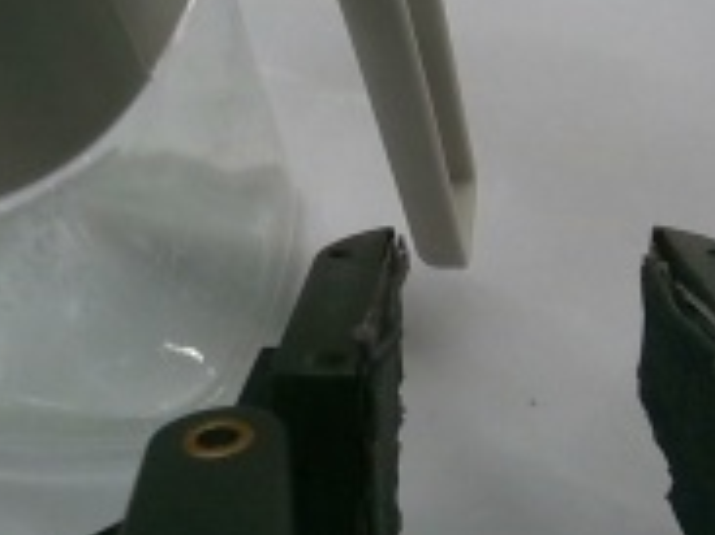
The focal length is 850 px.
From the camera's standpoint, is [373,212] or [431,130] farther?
[373,212]

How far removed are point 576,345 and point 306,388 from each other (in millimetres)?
92

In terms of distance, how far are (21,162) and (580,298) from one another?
4.09 inches

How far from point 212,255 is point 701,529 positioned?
124 mm

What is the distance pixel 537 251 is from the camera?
6.67 inches

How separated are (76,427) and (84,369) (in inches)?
0.48

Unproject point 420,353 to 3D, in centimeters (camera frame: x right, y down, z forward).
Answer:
(1.2, 1.6, 16.0)

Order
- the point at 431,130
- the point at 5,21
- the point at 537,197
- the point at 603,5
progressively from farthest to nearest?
the point at 603,5 > the point at 537,197 > the point at 431,130 > the point at 5,21

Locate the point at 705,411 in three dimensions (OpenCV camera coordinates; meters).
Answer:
(0.034, 0.014, 0.079)

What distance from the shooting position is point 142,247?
0.616 feet

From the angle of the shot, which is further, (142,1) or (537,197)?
(537,197)

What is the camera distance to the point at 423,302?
16.7cm

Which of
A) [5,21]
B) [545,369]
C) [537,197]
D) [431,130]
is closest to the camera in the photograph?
[5,21]

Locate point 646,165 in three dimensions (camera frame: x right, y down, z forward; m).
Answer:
(0.063, -0.022, 0.178)

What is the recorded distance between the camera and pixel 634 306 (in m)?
0.16

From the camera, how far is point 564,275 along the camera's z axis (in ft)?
0.54

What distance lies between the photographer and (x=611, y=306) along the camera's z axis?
0.16m

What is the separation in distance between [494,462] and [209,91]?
0.12 meters

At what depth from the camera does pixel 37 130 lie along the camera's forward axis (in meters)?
0.10

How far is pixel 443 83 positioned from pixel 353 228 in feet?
0.20

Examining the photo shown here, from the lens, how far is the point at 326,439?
0.08 meters

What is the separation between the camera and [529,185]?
18.0 cm

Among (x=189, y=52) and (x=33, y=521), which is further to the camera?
(x=189, y=52)
